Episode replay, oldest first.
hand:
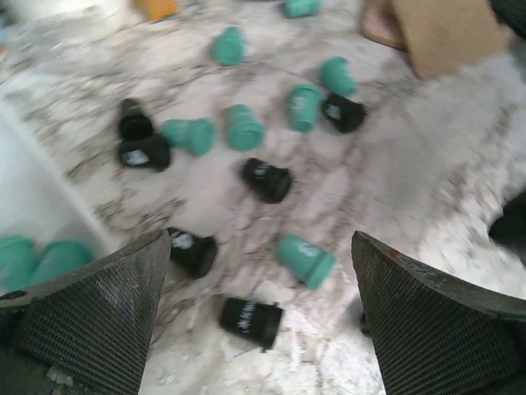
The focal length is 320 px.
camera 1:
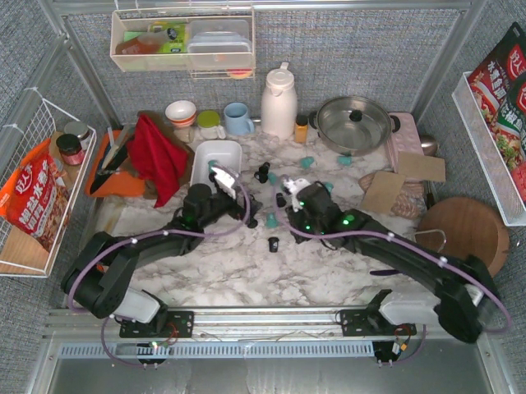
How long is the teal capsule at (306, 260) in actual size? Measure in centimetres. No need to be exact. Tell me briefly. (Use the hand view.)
It comes to about 4 centimeters.
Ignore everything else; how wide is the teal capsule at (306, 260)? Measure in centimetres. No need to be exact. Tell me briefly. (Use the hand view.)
Around 3 centimeters across.
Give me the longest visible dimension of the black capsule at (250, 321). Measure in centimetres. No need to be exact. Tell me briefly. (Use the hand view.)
around 4 centimeters
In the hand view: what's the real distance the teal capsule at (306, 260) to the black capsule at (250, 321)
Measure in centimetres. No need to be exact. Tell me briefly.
About 6 centimeters, straight-line.
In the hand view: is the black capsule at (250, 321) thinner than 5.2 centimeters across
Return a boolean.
true
